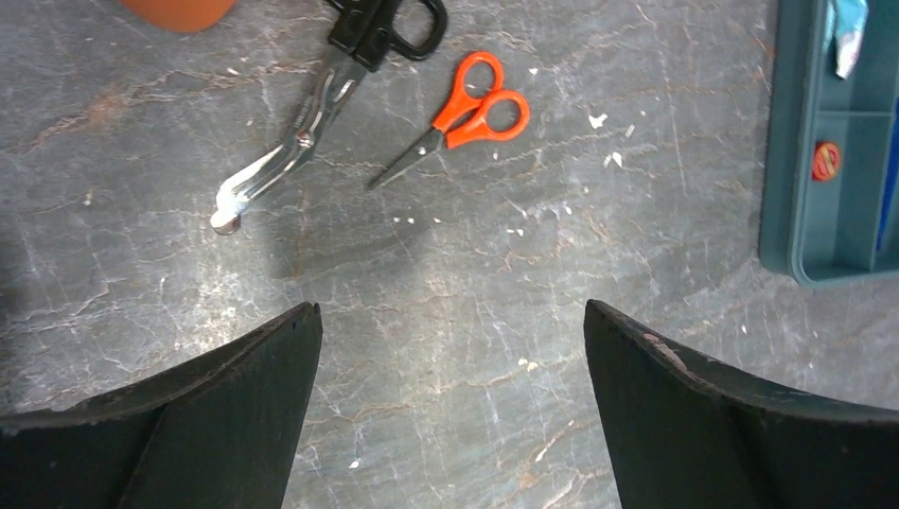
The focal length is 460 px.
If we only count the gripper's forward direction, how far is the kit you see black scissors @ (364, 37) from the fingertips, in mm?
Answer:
approximately 127 millimetres
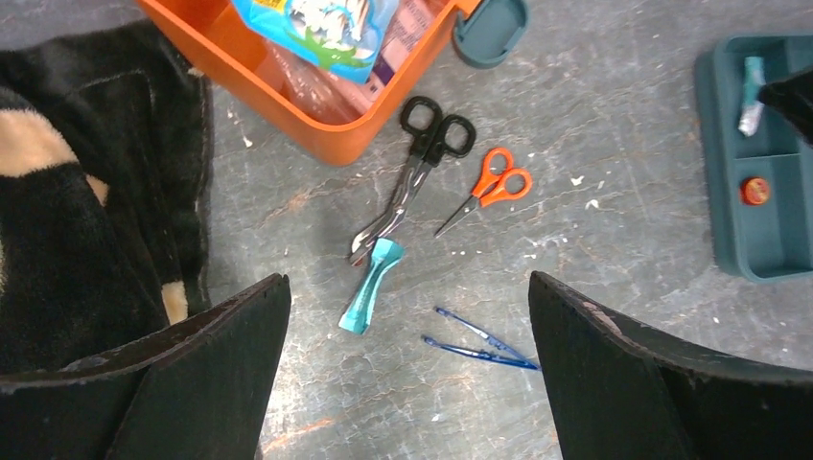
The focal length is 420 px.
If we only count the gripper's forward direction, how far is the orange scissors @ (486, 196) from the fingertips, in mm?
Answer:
approximately 153 millimetres
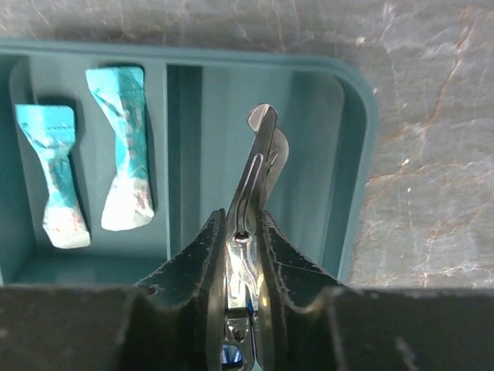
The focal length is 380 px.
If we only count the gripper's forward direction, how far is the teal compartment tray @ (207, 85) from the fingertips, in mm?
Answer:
approximately 49 millimetres
